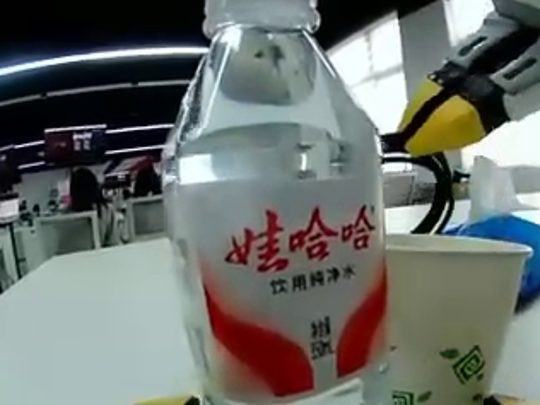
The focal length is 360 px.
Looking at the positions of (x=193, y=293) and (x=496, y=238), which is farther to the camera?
(x=496, y=238)

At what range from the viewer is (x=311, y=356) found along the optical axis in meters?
0.073

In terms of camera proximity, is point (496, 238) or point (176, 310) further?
point (176, 310)

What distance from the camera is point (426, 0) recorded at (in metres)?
2.873

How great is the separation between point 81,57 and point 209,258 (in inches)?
173.52

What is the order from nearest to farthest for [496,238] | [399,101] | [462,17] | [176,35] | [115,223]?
[496,238]
[115,223]
[462,17]
[399,101]
[176,35]

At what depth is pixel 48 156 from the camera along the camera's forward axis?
2869mm

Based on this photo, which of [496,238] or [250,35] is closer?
[250,35]

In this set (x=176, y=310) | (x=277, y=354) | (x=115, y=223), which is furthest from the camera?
(x=115, y=223)

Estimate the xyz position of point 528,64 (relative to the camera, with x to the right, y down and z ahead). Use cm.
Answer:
(15.3, -9.1, 16.9)

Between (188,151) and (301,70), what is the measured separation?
1.26 inches

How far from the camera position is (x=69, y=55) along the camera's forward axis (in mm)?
3436

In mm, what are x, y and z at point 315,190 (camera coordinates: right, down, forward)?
(9, -2, 73)

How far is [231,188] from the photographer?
0.072m

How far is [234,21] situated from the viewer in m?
0.084

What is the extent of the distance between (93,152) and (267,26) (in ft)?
11.039

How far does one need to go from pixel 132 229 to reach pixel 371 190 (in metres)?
2.417

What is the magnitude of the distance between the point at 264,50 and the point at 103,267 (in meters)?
0.678

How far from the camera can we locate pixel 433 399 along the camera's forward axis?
0.106 m

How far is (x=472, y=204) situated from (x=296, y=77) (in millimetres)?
271

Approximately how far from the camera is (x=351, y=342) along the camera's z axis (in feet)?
0.252

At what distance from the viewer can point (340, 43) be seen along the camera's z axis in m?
4.277

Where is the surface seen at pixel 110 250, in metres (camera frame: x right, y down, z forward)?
(-0.432, 0.116, 0.894)
